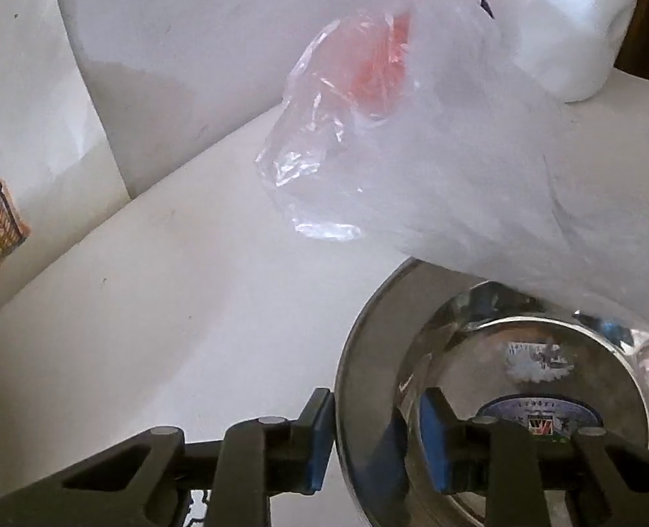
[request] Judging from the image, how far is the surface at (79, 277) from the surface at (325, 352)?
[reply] 13.5 centimeters.
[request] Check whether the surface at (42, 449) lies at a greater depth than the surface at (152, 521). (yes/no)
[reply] Yes.
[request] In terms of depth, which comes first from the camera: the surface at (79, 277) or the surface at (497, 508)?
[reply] The surface at (497, 508).
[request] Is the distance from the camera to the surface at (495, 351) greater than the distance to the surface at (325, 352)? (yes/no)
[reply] No.
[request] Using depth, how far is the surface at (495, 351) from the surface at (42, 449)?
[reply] 20.2 centimeters.
